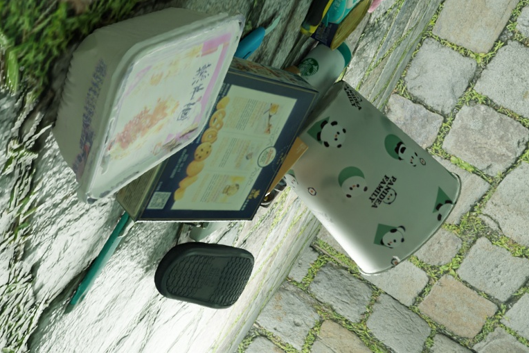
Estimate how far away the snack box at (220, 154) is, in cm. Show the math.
Edges: (291, 72), (162, 221)
Actual size: about 21.1 cm
Apparent size = sqrt((291 - 162)^2 + (221 - 72)^2) = 197 px
Focal length: about 640 px
Distance from the camera = focal length * actual size / apparent size = 640 * 21.1 / 197 = 68.5 cm
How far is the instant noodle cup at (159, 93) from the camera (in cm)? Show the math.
Edges: (173, 7), (94, 201)
Actual size: about 16.5 cm
Apparent size = sqrt((173 - 94)^2 + (201 - 7)^2) = 209 px
Distance from the camera = focal length * actual size / apparent size = 640 * 16.5 / 209 = 50.5 cm
